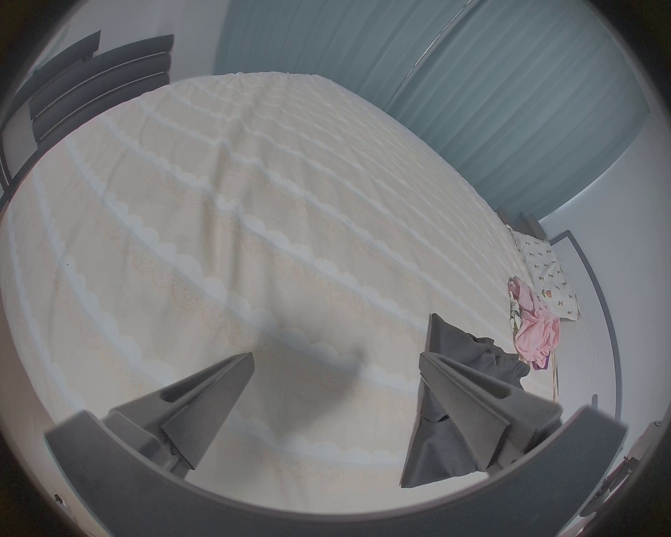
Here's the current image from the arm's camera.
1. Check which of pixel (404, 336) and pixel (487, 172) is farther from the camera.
Pixel (487, 172)
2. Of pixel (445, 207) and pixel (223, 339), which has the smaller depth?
Pixel (223, 339)
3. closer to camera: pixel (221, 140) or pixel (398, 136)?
Pixel (221, 140)
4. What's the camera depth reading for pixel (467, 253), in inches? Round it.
15 inches
